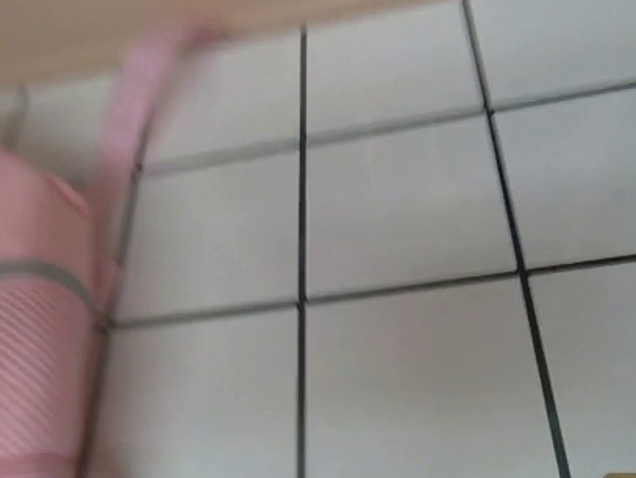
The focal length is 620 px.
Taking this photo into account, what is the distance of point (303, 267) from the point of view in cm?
29.8

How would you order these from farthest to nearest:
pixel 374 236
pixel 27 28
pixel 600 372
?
pixel 27 28 > pixel 374 236 > pixel 600 372

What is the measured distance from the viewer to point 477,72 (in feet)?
1.125

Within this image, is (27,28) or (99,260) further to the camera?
(27,28)

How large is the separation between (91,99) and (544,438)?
0.345m

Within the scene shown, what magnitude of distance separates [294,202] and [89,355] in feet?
0.415

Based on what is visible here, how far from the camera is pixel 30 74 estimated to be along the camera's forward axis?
0.455 metres

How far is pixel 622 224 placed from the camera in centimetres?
26.8

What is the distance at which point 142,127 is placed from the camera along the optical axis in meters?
0.383

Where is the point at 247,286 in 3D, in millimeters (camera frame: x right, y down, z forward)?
(-34, 23, 300)

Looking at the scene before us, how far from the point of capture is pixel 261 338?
0.922 feet

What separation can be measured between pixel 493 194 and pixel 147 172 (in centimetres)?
19.5

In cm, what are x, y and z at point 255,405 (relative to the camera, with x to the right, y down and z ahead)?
(-2.7, 7.2, 26.3)

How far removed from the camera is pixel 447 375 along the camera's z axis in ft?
0.817

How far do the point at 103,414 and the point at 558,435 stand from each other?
19.6 centimetres

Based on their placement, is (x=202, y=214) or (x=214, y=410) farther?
(x=202, y=214)

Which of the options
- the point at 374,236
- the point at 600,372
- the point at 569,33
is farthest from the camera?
the point at 569,33

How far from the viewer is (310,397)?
0.259 metres

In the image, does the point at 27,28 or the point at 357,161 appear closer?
the point at 357,161

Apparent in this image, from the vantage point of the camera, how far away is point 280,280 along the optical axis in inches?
11.68

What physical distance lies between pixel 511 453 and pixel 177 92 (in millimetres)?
292

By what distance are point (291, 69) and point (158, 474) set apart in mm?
243

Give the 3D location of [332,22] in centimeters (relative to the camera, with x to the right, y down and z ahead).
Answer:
(0.9, -13.5, 39.8)
